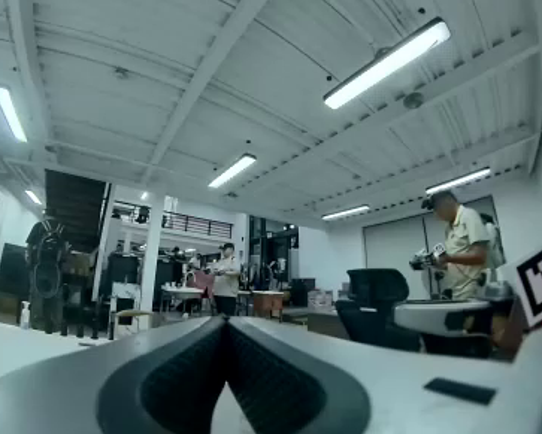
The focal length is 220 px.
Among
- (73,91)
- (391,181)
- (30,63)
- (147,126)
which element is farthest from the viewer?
(391,181)

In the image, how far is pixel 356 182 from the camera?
4.451 metres

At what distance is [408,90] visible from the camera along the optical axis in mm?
2148

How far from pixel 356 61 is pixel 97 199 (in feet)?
16.314

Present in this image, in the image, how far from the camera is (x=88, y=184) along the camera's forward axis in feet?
11.619

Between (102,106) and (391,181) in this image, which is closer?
(102,106)

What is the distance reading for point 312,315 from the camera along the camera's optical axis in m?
2.058

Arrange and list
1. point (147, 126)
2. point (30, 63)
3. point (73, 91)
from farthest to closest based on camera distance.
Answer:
point (147, 126)
point (73, 91)
point (30, 63)

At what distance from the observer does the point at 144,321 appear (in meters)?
3.241

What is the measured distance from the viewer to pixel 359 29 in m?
1.498

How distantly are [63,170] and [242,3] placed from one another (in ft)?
13.075

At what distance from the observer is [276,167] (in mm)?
3776

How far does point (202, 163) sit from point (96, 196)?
251.1cm

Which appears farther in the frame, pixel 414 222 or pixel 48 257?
pixel 414 222

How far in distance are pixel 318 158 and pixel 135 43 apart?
264.9 cm

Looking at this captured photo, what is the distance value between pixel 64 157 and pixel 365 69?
4.601 metres

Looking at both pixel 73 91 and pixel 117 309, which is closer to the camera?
pixel 73 91

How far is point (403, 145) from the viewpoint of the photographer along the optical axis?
3.177 m

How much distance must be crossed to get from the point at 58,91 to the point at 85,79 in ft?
1.561

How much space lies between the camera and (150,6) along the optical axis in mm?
1125

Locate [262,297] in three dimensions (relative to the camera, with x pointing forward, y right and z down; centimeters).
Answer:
(494.3, -16.2, 180.5)

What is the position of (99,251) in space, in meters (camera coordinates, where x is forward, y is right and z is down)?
(3.296, -3.050, 0.681)

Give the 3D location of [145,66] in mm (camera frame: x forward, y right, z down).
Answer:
(1656, -1142, -1462)
